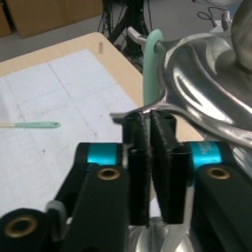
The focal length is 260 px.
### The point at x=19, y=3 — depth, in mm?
1766mm from the camera.

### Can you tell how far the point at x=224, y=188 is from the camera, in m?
Depth: 0.064m.

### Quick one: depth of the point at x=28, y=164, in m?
Approximately 0.536m.

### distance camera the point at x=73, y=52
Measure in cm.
It's about 78.1cm away.

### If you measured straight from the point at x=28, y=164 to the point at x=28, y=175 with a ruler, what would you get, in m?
Just about 0.025m.

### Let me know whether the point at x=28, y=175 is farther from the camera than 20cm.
Yes.

